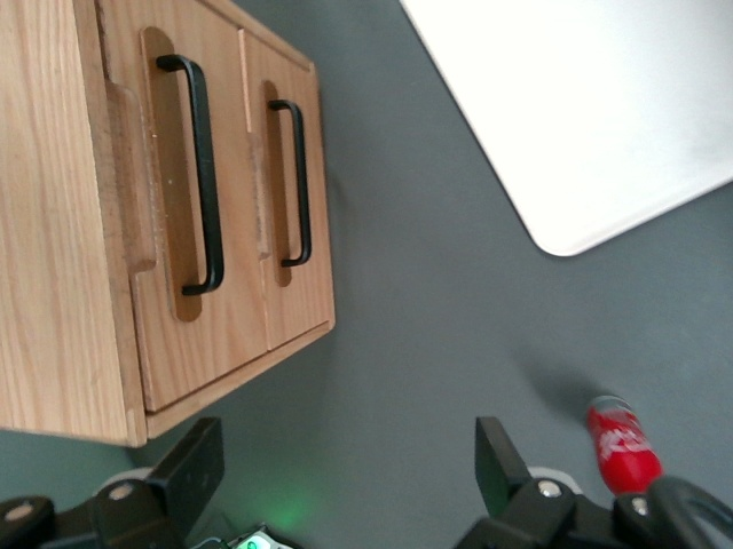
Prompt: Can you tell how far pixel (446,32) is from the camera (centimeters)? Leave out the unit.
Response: 50.3

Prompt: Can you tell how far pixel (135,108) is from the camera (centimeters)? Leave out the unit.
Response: 29.1

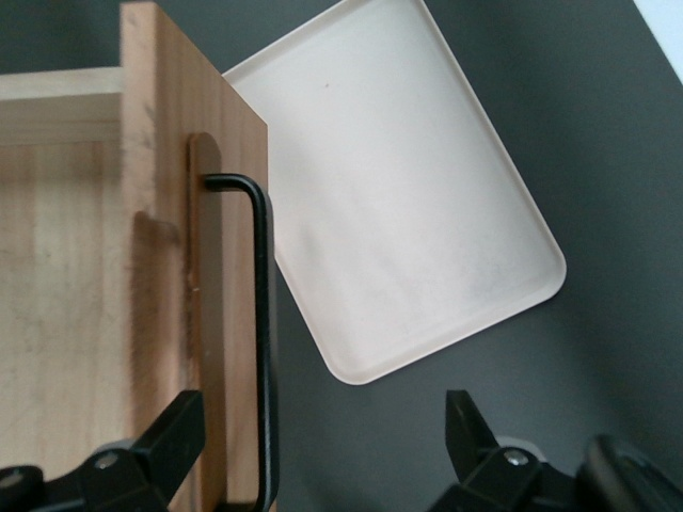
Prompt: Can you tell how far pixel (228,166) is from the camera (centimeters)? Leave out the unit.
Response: 22.7

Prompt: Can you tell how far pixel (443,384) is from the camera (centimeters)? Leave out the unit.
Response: 43.6

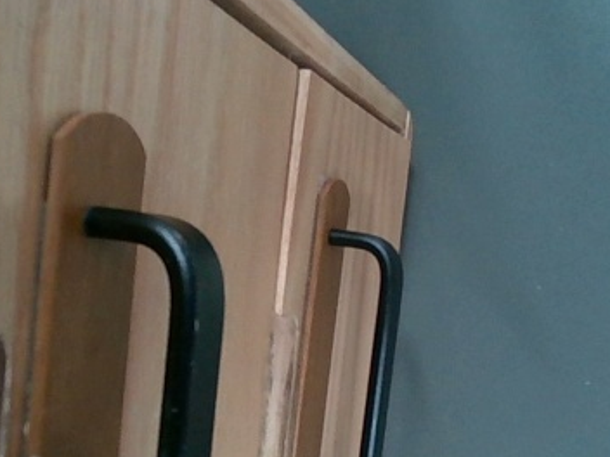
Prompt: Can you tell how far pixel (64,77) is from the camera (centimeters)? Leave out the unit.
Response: 14.7

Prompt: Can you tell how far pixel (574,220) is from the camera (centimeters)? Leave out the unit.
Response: 37.1

